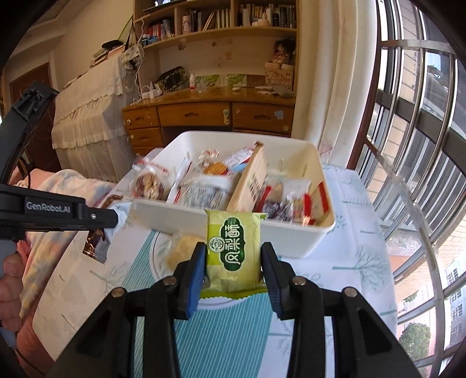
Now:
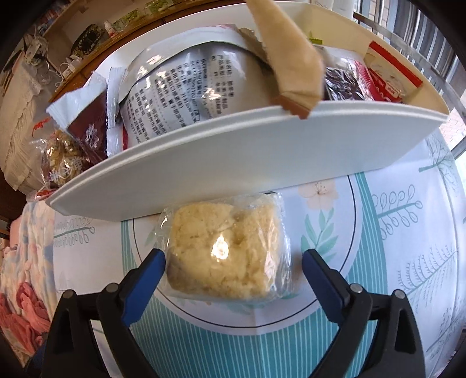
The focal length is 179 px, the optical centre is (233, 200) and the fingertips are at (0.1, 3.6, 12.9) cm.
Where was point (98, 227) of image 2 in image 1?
[137, 225]
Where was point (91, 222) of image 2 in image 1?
[135, 220]
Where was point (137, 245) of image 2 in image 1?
[155, 244]
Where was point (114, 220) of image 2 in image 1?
[150, 227]
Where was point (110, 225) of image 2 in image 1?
[144, 228]
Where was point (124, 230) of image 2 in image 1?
[151, 234]
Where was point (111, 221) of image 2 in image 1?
[147, 227]
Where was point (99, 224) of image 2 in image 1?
[138, 224]
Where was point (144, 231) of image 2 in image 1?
[162, 239]
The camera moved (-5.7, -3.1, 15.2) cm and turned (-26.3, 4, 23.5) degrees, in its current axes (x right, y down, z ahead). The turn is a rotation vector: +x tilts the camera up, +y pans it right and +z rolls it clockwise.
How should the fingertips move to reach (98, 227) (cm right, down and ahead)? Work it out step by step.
Match in image 1: (137, 225)
Lens distortion: too large to triangulate
Estimated depth ≈ 15.2 cm
Right of the camera ≈ -14.7 cm
Down from the camera ≈ 3.0 cm
From the fingertips = (right, down, depth) − fingertips = (-14.7, 3.0, 15.2) − (0.1, 3.6, 12.9) = (-14.8, -0.6, 2.3) cm
If I closed now, would that point be between the fingertips? no
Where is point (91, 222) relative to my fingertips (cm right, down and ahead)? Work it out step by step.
Match in image 1: (135, 220)
Lens distortion: too large to triangulate
Estimated depth ≈ 15.6 cm
Right of the camera ≈ -16.3 cm
Down from the camera ≈ 2.6 cm
From the fingertips = (right, down, depth) − fingertips = (-16.3, 2.6, 15.6) − (0.1, 3.6, 12.9) = (-16.4, -1.0, 2.7) cm
If I closed now, would that point be between the fingertips? no
